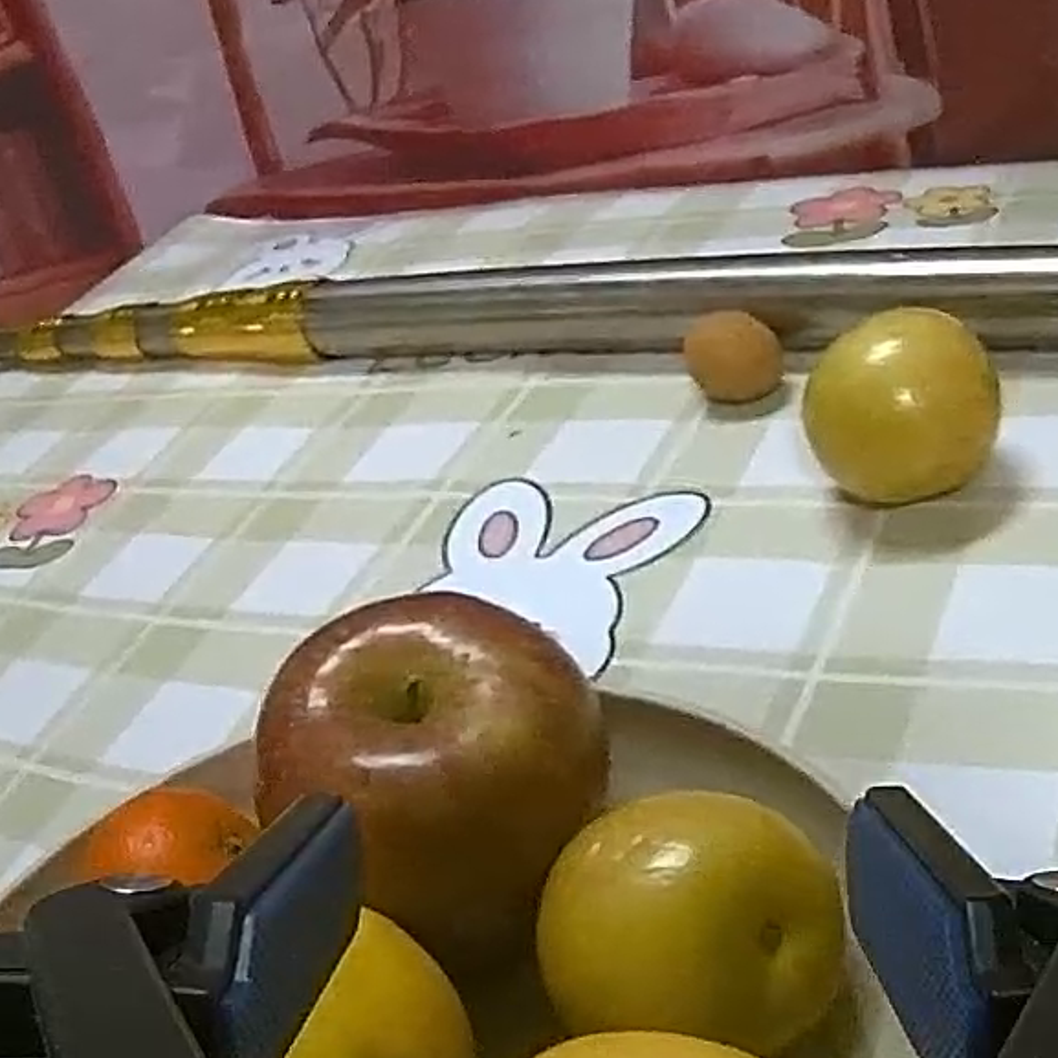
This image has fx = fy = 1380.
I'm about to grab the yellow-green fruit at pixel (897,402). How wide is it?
5.2 cm

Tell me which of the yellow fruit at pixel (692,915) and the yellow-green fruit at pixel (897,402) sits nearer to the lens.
the yellow fruit

